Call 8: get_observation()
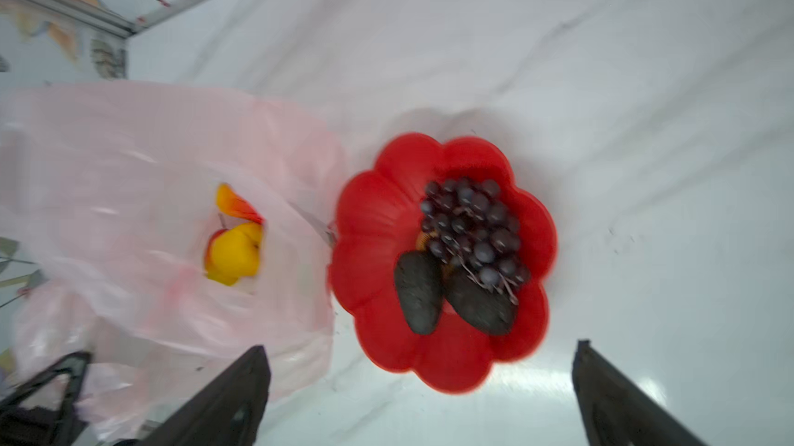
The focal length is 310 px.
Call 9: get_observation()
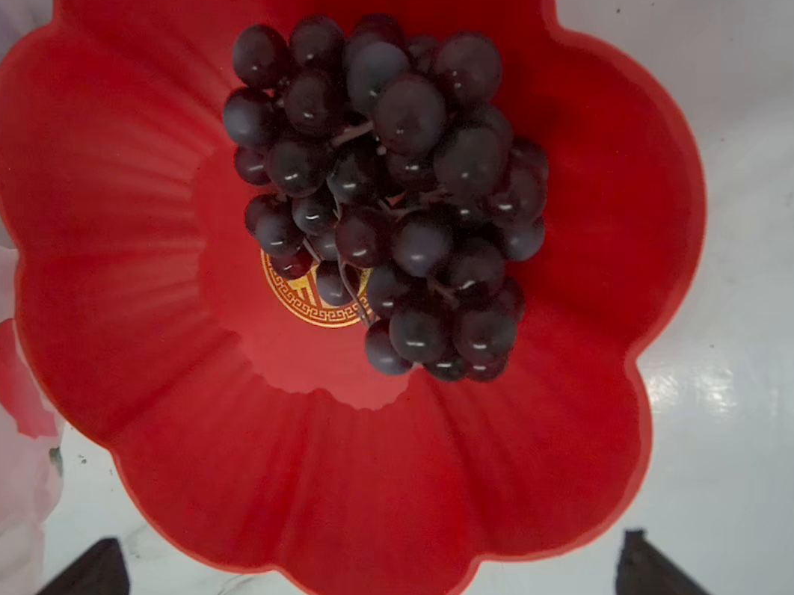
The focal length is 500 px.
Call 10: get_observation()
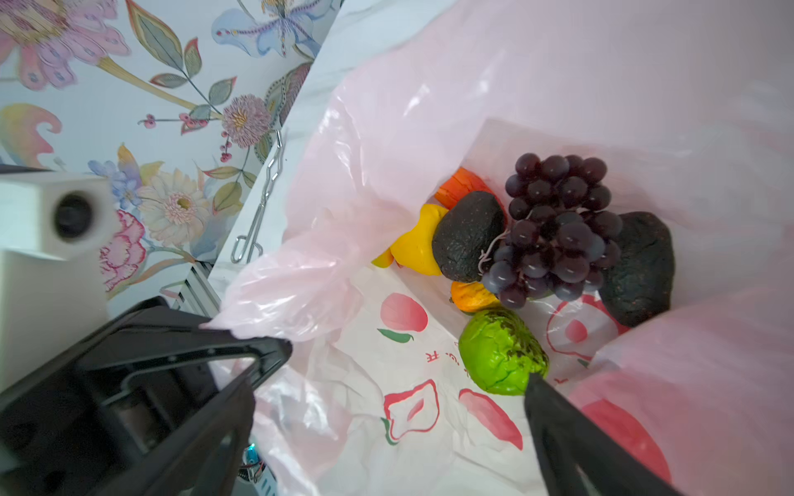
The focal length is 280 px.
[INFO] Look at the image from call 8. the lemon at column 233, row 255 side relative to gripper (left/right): Left
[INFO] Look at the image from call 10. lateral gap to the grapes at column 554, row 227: Right 113 mm
